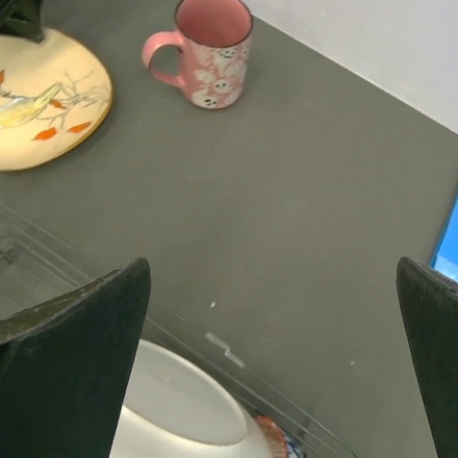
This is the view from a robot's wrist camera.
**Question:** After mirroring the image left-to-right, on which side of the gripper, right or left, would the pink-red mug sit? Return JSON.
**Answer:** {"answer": "right"}

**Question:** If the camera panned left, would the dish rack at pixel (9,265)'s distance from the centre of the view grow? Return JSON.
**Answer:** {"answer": "no"}

